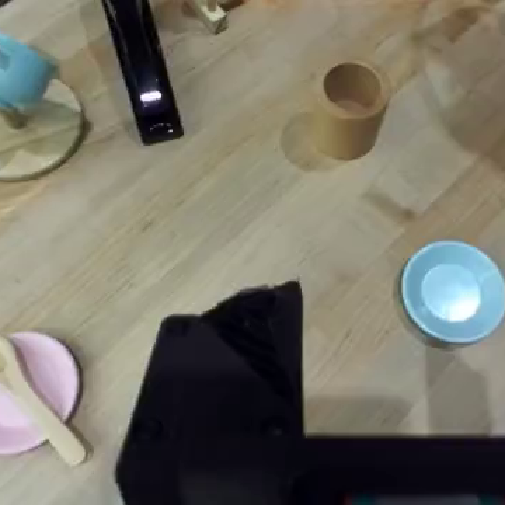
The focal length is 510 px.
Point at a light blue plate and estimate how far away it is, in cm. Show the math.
Location: (452, 279)
Opposite edges: (454, 241), (454, 342)
Span in the image = 342 - 241 = 101 px
True span: about 7.8 cm
Depth = focal length * true span / span in the image = 510 * 7.8 / 101 = 39.4 cm
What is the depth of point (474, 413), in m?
0.360
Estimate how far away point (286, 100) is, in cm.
44.6
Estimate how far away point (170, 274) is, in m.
0.384
